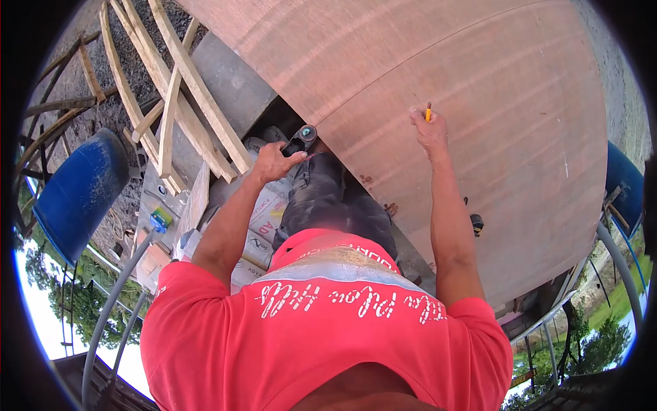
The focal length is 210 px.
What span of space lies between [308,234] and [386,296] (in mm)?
278

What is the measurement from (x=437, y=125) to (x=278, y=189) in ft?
1.78

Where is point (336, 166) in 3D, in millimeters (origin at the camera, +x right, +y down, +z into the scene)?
(7, -137, 714)

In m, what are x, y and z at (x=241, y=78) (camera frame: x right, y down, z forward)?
(-0.280, -0.384, 0.506)

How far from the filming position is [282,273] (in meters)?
0.23

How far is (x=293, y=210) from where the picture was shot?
1.815 ft

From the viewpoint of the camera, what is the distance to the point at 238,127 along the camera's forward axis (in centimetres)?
60.4

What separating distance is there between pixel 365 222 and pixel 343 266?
11.67 inches

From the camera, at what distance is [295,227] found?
1.625ft

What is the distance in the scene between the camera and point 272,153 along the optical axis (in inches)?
17.36

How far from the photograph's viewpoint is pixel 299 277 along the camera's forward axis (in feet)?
0.72

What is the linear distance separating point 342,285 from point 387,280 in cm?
5.8

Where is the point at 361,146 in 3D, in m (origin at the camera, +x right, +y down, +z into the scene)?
(0.072, -0.163, 0.560)

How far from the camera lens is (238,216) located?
0.37m

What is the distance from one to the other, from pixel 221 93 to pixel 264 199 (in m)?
0.40

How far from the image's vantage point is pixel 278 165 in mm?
437

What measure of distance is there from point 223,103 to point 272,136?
13.99 inches

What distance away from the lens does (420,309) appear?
0.646 ft
